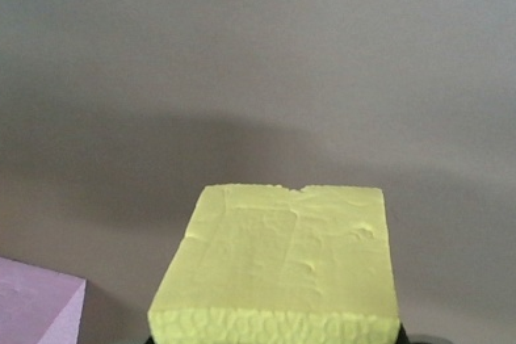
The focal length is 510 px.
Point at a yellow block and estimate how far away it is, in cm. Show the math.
Pixel: (273, 314)
Opposite edges: (150, 309), (397, 309)
Apparent size = 397 - 150 = 247 px
Actual size ≈ 5.5 cm
Depth = focal length · actual size / apparent size = 510 · 5.5 / 247 = 11.4 cm
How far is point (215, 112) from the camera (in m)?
0.253
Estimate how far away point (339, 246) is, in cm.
13.5
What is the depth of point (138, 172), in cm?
26.4
